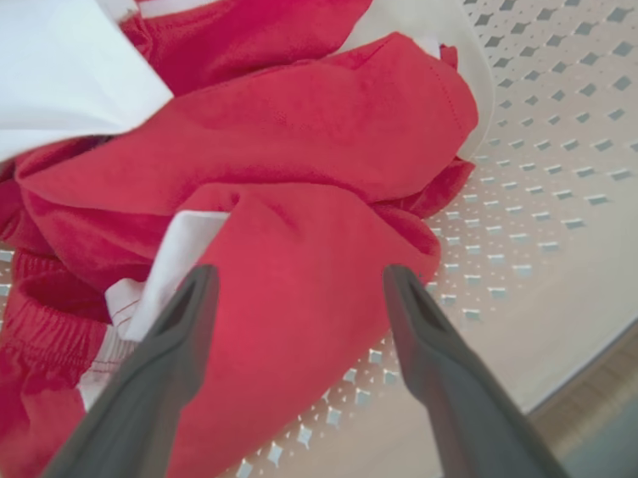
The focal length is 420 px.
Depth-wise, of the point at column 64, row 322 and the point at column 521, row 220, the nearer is the point at column 64, row 322.
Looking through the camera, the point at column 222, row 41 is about 0.17 meters away.
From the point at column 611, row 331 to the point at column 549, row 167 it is 0.08 meters.
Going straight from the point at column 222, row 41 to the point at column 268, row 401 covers 0.14 meters.
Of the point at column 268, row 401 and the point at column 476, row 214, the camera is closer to the point at column 268, row 401.
